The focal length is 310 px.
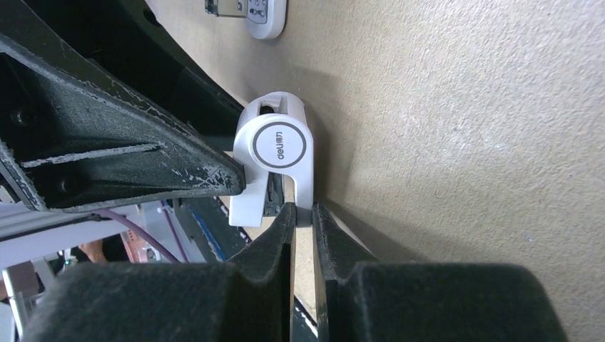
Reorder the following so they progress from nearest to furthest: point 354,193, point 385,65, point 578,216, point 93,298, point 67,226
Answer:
point 93,298, point 578,216, point 385,65, point 354,193, point 67,226

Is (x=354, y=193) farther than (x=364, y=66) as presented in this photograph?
Yes

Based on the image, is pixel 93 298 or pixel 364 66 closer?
pixel 93 298

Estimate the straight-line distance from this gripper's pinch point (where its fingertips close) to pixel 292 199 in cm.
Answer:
1.1

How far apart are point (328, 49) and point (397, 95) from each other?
4.0cm

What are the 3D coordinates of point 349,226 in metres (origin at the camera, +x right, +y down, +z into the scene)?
(0.020, 0.024, 0.147)

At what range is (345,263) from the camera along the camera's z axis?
3.01 inches

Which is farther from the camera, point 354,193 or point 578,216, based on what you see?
point 354,193

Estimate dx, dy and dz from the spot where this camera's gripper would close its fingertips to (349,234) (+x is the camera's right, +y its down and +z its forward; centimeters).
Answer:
(2.1, 1.3, -0.1)

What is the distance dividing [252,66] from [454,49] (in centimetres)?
12.5

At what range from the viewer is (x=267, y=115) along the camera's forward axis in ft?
0.398

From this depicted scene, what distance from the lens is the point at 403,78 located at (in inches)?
4.13

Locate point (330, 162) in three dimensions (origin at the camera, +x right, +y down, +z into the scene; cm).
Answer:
(1.1, -0.7, 14.8)

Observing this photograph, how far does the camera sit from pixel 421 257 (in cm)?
11.8

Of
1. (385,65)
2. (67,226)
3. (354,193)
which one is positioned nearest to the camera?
(385,65)

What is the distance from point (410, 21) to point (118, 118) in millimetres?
106

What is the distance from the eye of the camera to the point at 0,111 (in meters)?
0.104

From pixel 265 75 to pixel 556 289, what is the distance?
156 mm

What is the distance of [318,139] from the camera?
15.0 centimetres

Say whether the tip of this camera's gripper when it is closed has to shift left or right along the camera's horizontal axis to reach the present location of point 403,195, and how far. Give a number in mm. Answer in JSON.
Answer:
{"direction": "right", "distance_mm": 38}

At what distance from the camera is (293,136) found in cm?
12.4

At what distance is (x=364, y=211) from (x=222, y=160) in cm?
6.4

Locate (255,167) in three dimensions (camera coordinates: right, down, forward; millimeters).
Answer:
(-22, -4, 132)

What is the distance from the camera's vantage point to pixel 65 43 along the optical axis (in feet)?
0.339

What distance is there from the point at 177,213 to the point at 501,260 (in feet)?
1.377

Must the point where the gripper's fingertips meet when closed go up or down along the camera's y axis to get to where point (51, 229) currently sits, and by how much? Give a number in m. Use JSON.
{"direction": "down", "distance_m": 0.119}

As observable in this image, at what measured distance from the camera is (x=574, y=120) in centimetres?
7.1
